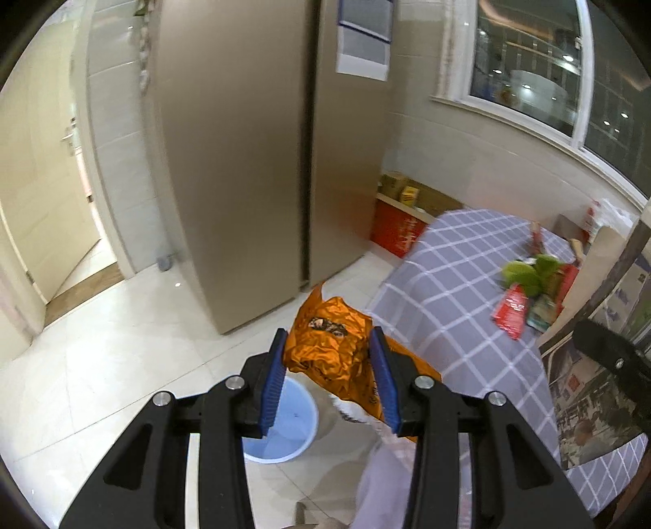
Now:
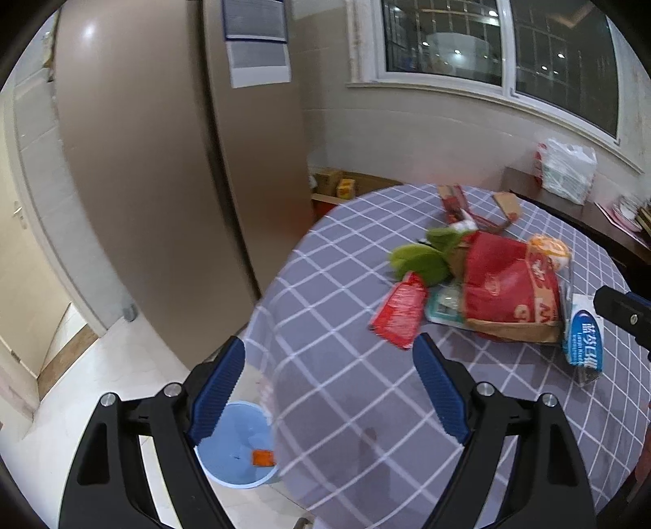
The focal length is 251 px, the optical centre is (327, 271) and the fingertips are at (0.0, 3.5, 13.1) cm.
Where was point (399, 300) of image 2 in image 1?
[512, 302]
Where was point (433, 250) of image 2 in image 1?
[534, 271]
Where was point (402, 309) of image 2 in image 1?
[514, 309]
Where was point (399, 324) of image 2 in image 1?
[513, 320]
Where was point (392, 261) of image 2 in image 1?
[504, 272]
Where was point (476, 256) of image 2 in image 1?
[568, 283]
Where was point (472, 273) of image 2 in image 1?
[563, 295]
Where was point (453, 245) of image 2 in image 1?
[554, 270]
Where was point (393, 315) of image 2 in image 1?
[509, 313]
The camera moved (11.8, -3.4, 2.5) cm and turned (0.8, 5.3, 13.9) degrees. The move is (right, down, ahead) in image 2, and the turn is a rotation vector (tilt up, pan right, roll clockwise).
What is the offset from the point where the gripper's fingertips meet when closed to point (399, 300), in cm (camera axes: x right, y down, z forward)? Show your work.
Same point in image 1: (512, 302)
Lens distortion: too large to triangulate
Estimated depth ≈ 20.2 cm
Right of the camera ≈ 6.0 cm
Down from the camera ≈ 2.4 cm
From the fingertips = (right, down, depth) - fingertips = (6.0, 2.4, 20.2) - (0.0, 3.5, 13.1) = (6.0, -1.1, 7.1) cm
Between the fingers? no
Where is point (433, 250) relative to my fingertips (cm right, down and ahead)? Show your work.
Same point in image 1: (534, 271)
Lens distortion: too large to triangulate
Estimated depth ≈ 21.5 cm
Right of the camera ≈ 9.7 cm
Down from the camera ≈ -1.9 cm
From the fingertips = (right, down, depth) - fingertips = (9.7, -1.9, 21.5) - (0.0, 3.5, 13.1) = (9.7, -5.4, 8.4) cm
Between the fingers? no
